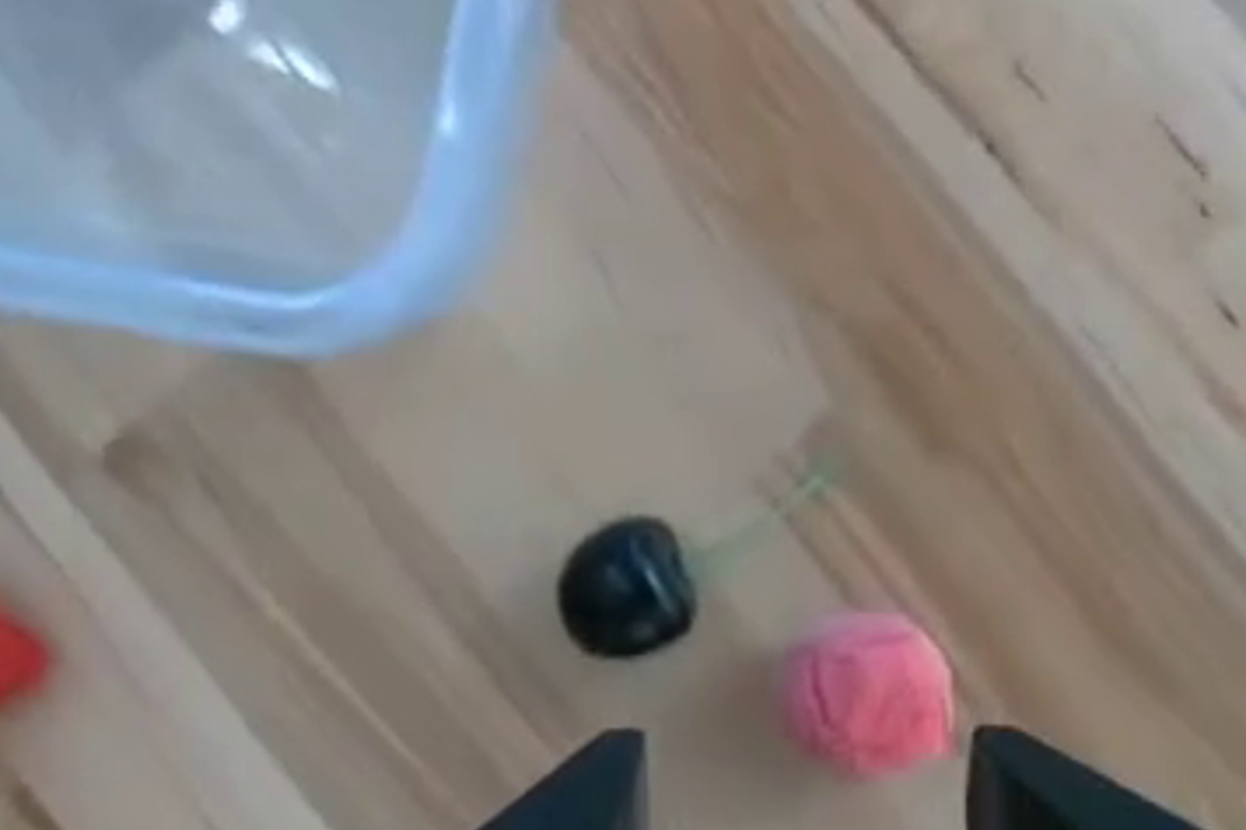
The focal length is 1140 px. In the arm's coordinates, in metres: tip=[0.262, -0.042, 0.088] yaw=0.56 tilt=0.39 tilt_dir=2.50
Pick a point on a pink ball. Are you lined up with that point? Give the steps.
Pink ball: pixel (869, 691)
Where the gripper would land: (839, 689)
Error right in the image ~ 0.005 m
Error up in the image ~ 0.000 m
Image right, in the arm's axes = (cos(yaw), sin(yaw)) = (cos(0.56), sin(0.56)) = (0.847, 0.531)
Image up, in the arm's axes = (-sin(yaw), cos(yaw)) = (-0.531, 0.847)
Move = error right * image right + error up * image up = 0.005 * (0.847, 0.531) + 0.000 * (-0.531, 0.847) = (0.004, 0.003) m
Goal = tip + move = (0.262, -0.042) + (0.004, 0.003) = (0.266, -0.039) m
Length of the move = sqrt(0.004**2 + 0.003**2) = 0.005 m
Lined up (within 0.02 m)? 0.005 < 0.02, so yes
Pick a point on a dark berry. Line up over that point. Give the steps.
Dark berry: pixel (628, 593)
Where the gripper would land: (839, 689)
Error right in the image ~ -0.037 m
Error up in the image ~ 0.017 m
Image right, in the arm's axes = (cos(yaw), sin(yaw)) = (cos(0.56), sin(0.56)) = (0.847, 0.531)
Image up, in the arm's axes = (-sin(yaw), cos(yaw)) = (-0.531, 0.847)
Move = error right * image right + error up * image up = -0.037 * (0.847, 0.531) + 0.017 * (-0.531, 0.847) = (-0.040, -0.005) m
Goal = tip + move = (0.262, -0.042) + (-0.040, -0.005) = (0.222, -0.047) m
Length of the move = sqrt((-0.040)**2 + (-0.005)**2) = 0.040 m
Lined up to begin with (within 0.02 m)? 0.040 >= 0.02, so no
